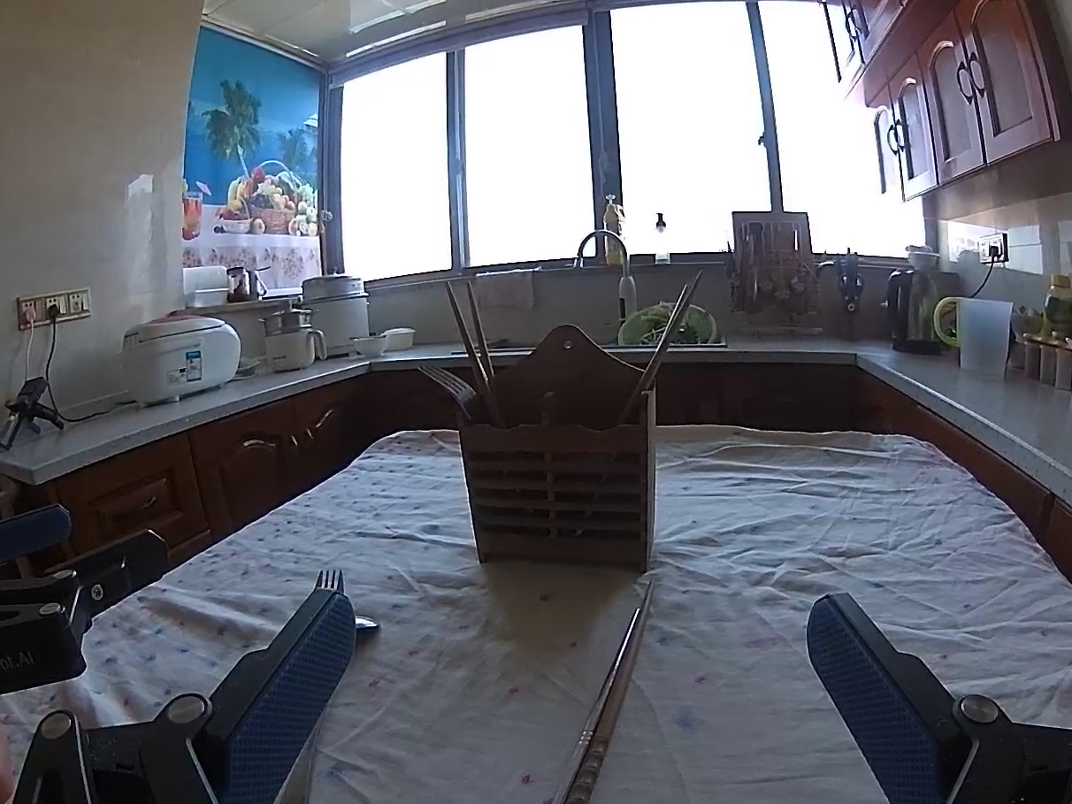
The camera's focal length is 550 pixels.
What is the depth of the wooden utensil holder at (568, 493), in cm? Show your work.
Physical span ≈ 14.7 cm
Edges: (466, 481), (654, 481)
Apparent span = 654 − 466 = 188 px
Depth = focal length × physical span / apparent span = 550 × 14.7 / 188 = 43.0 cm
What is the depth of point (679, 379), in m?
1.409
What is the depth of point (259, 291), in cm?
177.1
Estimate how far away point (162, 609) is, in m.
0.337
